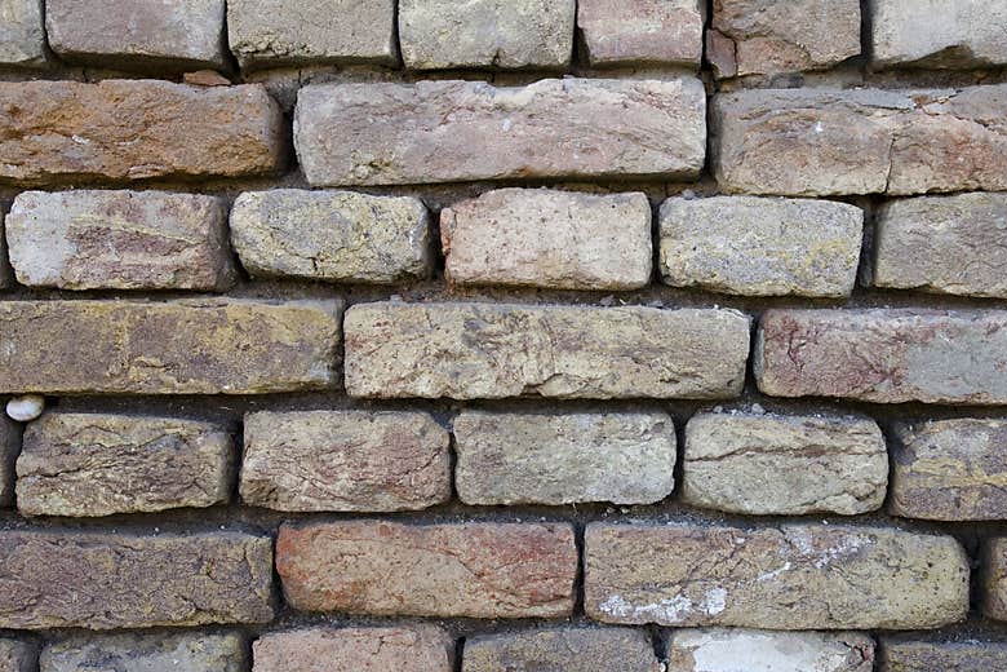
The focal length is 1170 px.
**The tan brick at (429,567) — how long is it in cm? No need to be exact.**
18 cm

